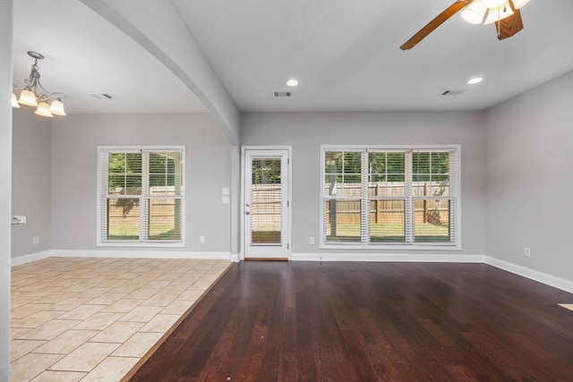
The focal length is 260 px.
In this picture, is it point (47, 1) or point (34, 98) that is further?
point (34, 98)

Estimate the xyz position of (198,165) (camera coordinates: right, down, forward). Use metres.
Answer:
(-1.67, -0.49, 4.98)

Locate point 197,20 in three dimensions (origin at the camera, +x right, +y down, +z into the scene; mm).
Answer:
(-800, -1536, 2359)

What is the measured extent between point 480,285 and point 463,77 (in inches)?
110

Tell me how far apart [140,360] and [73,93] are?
4.11 metres

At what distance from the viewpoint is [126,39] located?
262 centimetres

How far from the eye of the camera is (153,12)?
1.86 m

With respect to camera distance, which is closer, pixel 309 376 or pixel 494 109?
pixel 309 376

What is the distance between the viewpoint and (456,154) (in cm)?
480

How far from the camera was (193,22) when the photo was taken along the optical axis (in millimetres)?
2393

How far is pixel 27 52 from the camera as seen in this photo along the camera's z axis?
286 centimetres

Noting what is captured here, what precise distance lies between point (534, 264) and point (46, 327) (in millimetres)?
5899

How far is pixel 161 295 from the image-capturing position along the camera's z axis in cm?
312

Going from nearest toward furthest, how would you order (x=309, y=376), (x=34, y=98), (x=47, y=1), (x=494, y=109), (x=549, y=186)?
(x=309, y=376)
(x=47, y=1)
(x=34, y=98)
(x=549, y=186)
(x=494, y=109)

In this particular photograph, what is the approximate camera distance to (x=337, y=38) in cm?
263

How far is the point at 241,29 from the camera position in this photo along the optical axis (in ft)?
8.18

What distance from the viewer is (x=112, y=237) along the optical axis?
505cm

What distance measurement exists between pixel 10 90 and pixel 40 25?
2.14 m

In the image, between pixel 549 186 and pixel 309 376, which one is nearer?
pixel 309 376

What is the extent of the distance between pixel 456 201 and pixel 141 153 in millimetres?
5971

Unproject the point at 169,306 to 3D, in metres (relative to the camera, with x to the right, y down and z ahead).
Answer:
(-1.26, 1.24, 2.83)

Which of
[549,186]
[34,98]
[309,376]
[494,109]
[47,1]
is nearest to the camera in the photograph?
[309,376]

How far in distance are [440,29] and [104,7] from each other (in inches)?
107
